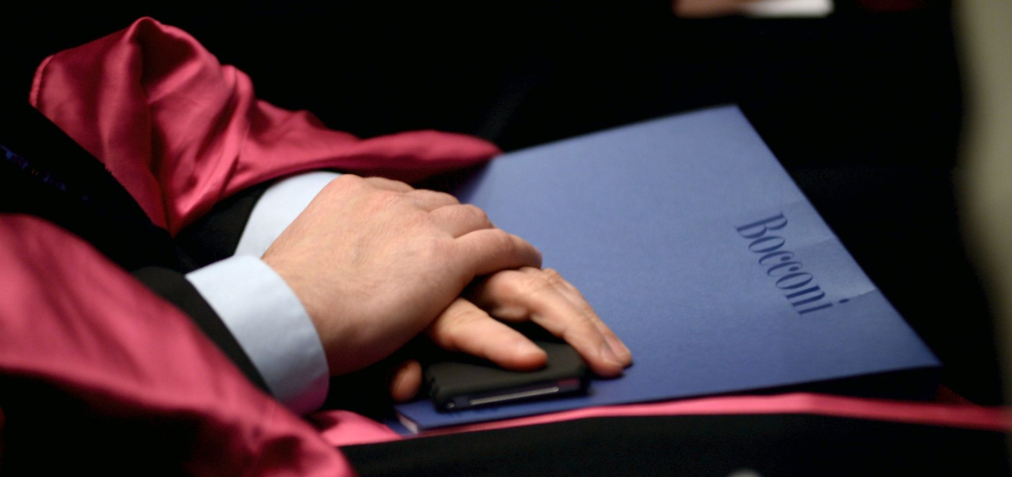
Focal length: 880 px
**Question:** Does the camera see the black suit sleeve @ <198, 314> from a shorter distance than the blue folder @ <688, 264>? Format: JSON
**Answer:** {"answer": true}

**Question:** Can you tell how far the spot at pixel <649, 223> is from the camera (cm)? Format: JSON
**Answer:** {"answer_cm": 51.9}

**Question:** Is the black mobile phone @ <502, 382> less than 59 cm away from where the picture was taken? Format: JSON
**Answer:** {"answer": true}

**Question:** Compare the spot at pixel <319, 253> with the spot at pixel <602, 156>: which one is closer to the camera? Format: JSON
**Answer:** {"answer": "spot at pixel <319, 253>"}

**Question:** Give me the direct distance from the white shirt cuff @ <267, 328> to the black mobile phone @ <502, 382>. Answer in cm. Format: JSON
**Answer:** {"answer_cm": 10.8}

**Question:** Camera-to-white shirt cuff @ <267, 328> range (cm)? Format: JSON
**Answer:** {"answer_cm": 39.6}

